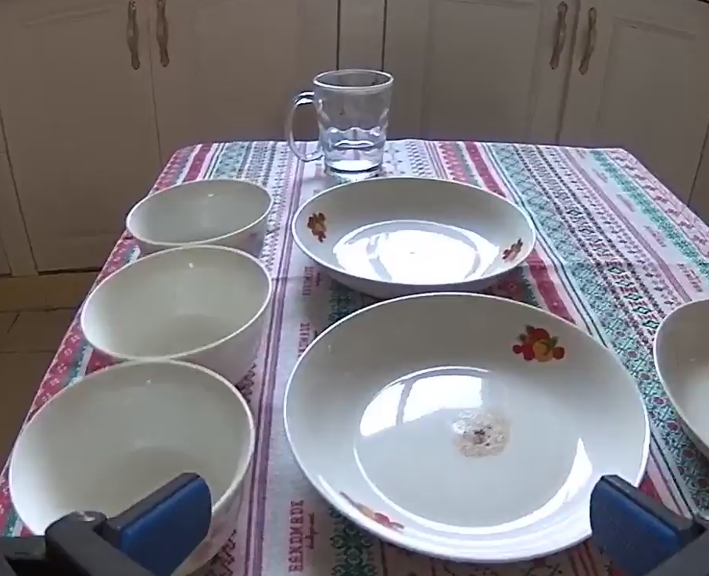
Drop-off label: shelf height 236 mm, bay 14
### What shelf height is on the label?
236 mm

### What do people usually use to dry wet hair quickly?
A hair dryer

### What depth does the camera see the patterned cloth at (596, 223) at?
The patterned cloth at (596, 223) sits 0.507 m from the camera.

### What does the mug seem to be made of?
The mug seems to be made of clear glass.

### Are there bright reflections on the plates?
Yes, bright white glare

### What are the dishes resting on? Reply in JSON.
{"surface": "table with a patterned tablecloth"}

